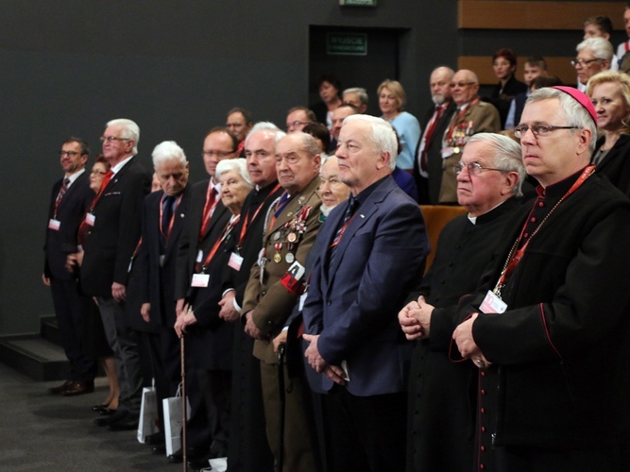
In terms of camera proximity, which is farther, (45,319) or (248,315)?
(45,319)

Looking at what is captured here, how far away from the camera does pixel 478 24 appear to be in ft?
30.6

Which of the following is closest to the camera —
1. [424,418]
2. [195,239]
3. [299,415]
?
[424,418]

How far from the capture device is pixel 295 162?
392 cm

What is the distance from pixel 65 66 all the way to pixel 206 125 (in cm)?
139

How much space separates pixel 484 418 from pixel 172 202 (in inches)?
130

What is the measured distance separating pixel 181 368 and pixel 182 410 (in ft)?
0.70

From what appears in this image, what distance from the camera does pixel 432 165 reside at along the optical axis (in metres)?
6.83

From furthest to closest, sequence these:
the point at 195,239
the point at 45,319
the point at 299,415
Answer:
1. the point at 45,319
2. the point at 195,239
3. the point at 299,415

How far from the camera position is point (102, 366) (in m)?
7.45

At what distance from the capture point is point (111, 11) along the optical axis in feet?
28.0

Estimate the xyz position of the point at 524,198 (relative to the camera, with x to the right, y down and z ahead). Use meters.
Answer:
(0.72, -0.13, 3.18)

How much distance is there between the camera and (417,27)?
9325mm

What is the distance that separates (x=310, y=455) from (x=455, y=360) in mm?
1302

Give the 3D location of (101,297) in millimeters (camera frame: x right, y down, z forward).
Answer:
(-1412, 409, 6173)

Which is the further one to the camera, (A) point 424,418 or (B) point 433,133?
(B) point 433,133

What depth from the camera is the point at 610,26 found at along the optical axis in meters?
7.22

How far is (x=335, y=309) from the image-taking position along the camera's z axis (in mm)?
3232

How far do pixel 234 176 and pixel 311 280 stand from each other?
1.29m

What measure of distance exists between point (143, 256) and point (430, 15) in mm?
4953

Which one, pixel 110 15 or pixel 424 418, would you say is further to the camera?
pixel 110 15

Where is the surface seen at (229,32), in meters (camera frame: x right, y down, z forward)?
(-0.82, -1.95, 8.90)

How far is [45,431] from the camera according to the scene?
563 centimetres
